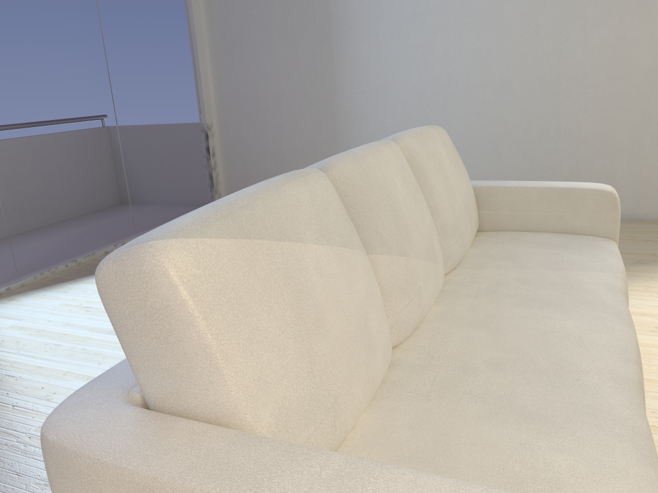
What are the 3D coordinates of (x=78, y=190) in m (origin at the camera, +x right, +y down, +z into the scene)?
(-1.65, -0.36, 3.74)

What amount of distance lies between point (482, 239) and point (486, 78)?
6.87 ft

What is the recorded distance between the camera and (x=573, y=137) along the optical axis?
392 cm

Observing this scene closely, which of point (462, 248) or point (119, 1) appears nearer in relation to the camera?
point (462, 248)

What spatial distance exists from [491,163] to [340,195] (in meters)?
3.06

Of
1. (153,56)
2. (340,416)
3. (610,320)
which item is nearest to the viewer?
(340,416)

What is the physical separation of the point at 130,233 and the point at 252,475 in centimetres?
376

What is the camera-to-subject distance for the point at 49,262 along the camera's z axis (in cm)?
356

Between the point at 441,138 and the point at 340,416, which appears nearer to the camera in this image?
the point at 340,416

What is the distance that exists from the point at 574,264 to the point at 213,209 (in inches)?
57.3

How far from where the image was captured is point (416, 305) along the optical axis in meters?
1.55

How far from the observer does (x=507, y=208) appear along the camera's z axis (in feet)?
8.04

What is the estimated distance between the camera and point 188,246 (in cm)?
86

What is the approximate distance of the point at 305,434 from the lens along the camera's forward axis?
95 cm

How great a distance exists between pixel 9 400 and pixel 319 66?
3314 mm

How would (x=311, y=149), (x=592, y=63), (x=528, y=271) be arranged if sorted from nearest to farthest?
(x=528, y=271)
(x=592, y=63)
(x=311, y=149)

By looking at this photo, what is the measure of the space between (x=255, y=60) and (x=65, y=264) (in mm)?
2246

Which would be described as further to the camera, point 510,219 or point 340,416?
point 510,219

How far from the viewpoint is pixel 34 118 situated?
3.41 meters

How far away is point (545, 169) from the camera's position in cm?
405

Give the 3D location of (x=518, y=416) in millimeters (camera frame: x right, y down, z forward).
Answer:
(373, 335, 1118)

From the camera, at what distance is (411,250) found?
1.57m

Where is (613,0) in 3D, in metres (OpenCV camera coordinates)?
(1.80, -1.56, 3.60)
